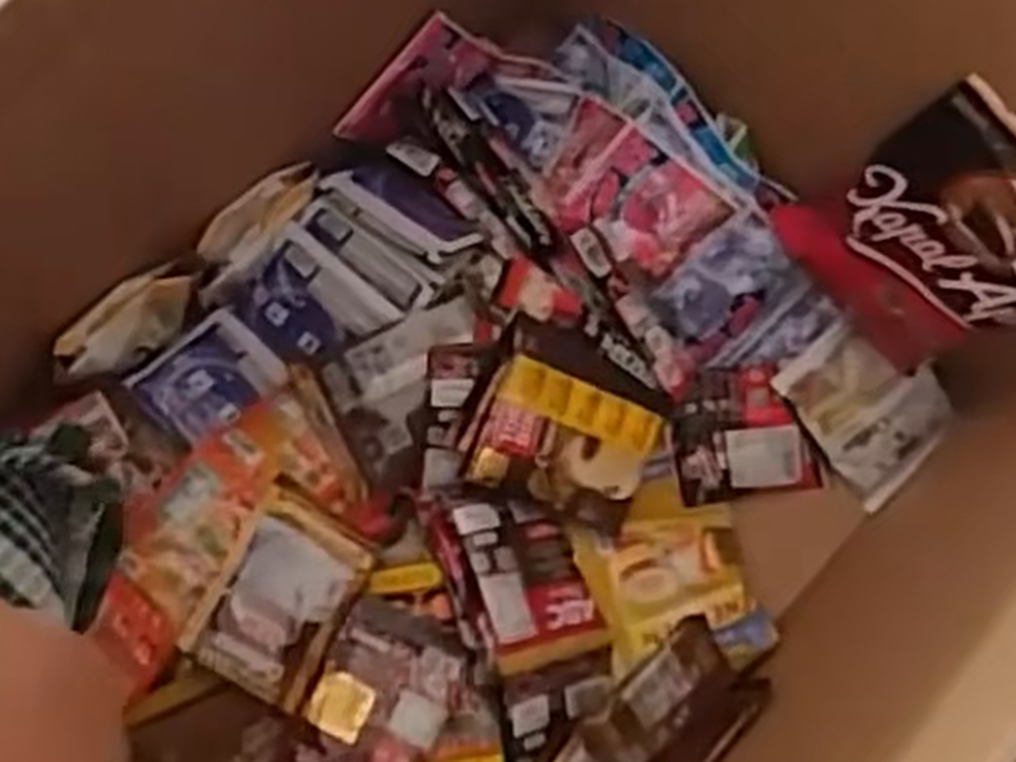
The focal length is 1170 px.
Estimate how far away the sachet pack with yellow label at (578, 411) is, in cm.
66.9
